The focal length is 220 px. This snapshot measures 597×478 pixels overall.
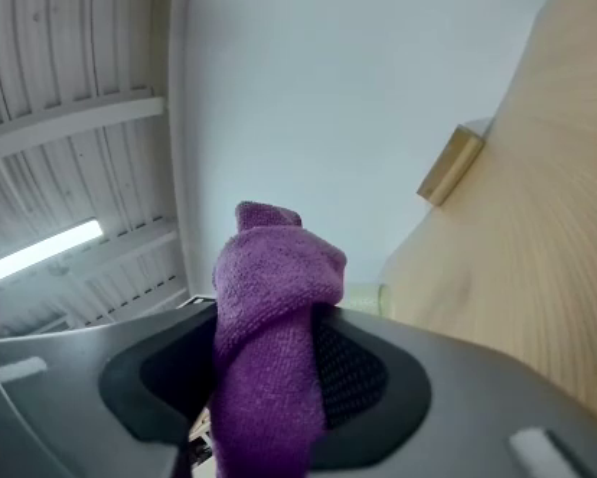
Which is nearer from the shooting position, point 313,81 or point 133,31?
point 313,81

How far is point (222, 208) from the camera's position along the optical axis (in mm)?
1713

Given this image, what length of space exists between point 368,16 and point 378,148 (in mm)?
475

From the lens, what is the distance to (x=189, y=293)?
3694 millimetres

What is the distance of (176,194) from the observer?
195.6cm

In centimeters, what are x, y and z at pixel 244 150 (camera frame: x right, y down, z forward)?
(-32.2, -52.9, 121.6)

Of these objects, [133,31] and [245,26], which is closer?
[245,26]

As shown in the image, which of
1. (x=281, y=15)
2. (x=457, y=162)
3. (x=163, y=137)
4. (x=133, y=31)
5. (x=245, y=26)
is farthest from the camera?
(x=163, y=137)

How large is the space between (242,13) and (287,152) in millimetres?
767

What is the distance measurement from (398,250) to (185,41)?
1806 mm

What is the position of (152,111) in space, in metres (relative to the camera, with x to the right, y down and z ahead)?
(-1.126, -0.957, 1.268)

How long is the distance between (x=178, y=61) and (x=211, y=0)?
52.2cm

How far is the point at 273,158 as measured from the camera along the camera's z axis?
1.11m

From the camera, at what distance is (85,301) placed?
2.28 m

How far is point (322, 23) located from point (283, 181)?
0.77 m

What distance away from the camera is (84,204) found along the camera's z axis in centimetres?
151.9

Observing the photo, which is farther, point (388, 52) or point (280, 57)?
point (280, 57)

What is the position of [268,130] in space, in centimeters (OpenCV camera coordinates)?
(-14.5, -55.8, 103.0)

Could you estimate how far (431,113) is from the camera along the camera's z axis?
0.59 metres

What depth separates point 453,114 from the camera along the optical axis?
550mm

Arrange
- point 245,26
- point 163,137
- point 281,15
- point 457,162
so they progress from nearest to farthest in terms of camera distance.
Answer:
point 457,162 < point 281,15 < point 245,26 < point 163,137

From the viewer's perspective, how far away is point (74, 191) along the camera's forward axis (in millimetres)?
1356

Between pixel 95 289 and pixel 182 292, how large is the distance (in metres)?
1.50
